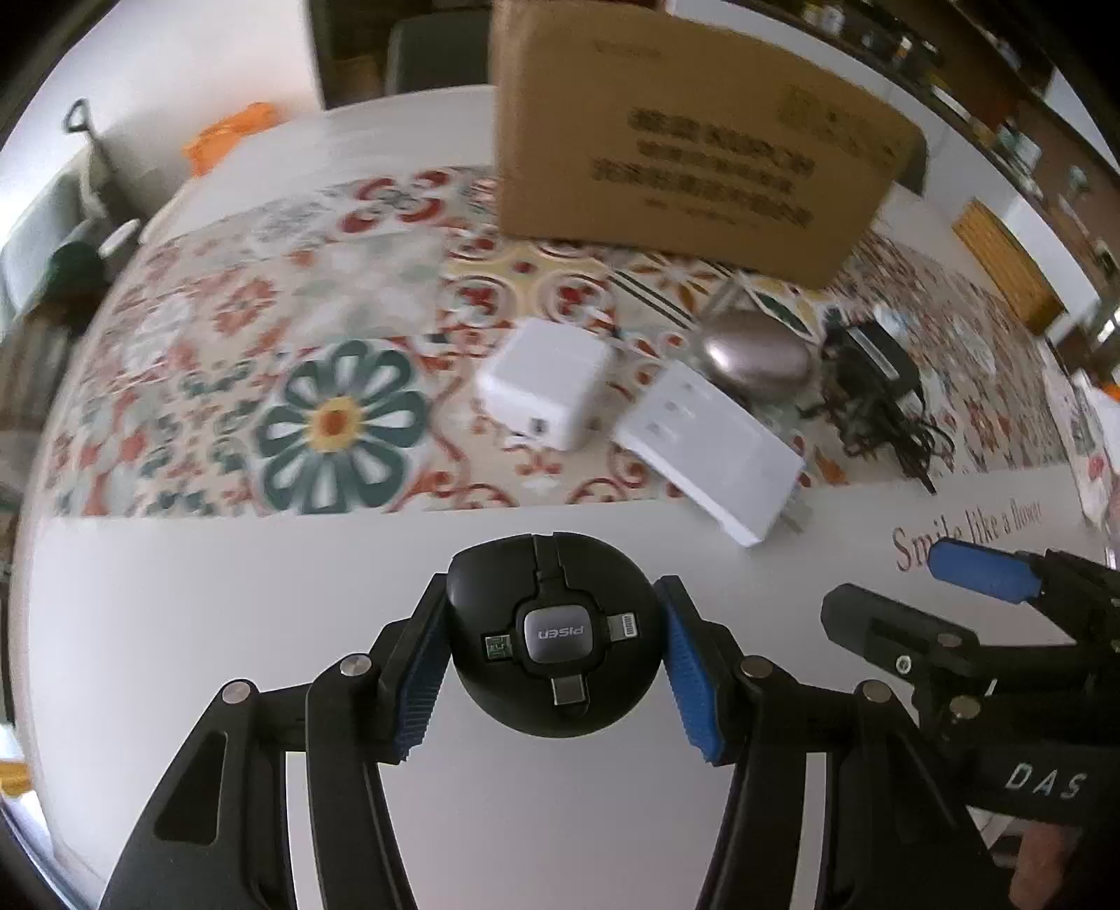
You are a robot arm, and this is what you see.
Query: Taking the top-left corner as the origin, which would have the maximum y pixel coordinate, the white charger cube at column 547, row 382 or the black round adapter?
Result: the black round adapter
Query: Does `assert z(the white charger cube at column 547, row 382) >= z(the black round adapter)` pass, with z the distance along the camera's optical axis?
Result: yes
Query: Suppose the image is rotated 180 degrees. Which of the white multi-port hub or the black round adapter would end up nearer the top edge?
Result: the black round adapter
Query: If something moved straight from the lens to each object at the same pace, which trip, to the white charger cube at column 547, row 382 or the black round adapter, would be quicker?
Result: the black round adapter
